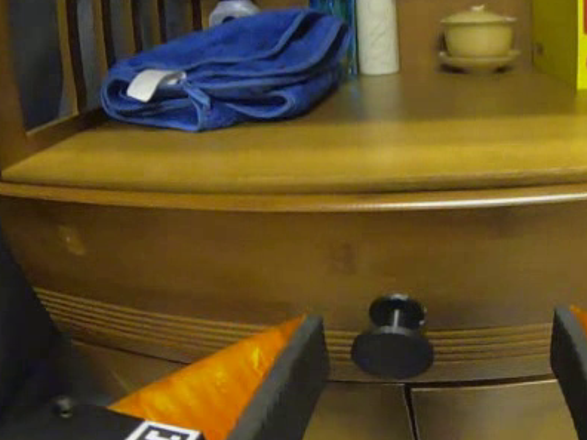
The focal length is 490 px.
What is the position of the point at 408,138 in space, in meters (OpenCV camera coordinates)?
(0.066, -0.054, 0.270)

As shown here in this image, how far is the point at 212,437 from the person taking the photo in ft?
0.311

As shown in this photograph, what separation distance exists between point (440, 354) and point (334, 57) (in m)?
0.284

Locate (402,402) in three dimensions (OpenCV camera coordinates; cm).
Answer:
(6.1, 14.0, 29.6)

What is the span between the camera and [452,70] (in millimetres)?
475

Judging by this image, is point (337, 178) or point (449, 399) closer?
point (337, 178)

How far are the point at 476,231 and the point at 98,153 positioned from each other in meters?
0.259

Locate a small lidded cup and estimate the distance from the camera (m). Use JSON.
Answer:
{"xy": [481, 31], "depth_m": 0.410}

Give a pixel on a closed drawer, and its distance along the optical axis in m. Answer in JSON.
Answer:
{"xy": [429, 264], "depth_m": 0.233}

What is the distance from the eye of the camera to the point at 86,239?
28.8 centimetres

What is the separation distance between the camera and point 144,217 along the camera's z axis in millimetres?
261

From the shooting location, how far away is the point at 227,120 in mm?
341

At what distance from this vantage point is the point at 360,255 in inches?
9.39

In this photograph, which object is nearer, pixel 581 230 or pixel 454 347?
pixel 581 230

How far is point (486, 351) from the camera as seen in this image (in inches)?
10.00

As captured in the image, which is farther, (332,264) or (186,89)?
(186,89)

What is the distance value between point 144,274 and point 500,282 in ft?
0.666

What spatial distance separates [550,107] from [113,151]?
31.3 centimetres

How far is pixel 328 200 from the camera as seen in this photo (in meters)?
0.230

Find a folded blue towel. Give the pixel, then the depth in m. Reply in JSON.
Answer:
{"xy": [227, 74], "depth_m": 0.334}
